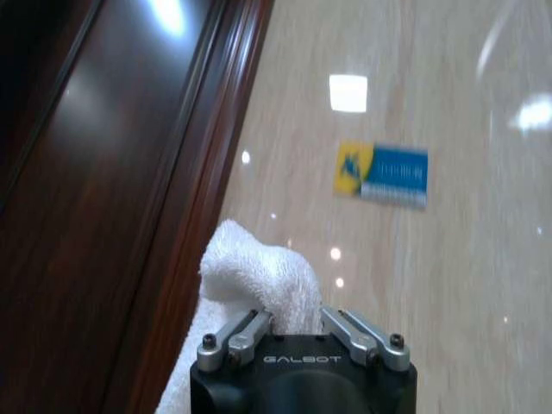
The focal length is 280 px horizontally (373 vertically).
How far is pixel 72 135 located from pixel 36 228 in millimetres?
183

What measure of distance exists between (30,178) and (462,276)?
88.4 centimetres

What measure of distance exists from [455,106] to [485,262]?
166mm

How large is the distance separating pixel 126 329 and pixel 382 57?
0.550 metres

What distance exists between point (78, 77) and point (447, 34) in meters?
0.842

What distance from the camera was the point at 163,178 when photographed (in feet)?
1.895

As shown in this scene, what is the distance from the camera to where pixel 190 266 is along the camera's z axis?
1.235 feet

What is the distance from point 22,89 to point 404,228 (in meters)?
0.991

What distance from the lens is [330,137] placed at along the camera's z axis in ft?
1.348

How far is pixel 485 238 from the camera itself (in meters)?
0.327

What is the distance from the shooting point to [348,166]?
1.276 ft

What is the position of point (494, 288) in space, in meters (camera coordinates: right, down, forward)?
(0.243, 0.064, 0.309)

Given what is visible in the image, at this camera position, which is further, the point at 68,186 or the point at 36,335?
the point at 68,186

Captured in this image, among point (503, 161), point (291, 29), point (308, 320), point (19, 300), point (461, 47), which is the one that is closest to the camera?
point (308, 320)

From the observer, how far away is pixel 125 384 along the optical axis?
464 mm

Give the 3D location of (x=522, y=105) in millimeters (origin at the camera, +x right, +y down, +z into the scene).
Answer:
(322, -105, 363)

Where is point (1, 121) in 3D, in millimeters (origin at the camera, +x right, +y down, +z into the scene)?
(-736, -182, 741)

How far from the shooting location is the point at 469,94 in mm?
383

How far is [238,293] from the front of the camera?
0.185 metres

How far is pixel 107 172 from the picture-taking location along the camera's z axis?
617 mm

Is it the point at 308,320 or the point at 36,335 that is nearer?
the point at 308,320

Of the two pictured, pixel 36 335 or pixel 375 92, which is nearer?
pixel 375 92

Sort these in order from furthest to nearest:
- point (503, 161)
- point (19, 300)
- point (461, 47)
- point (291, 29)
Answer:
point (19, 300) → point (291, 29) → point (461, 47) → point (503, 161)
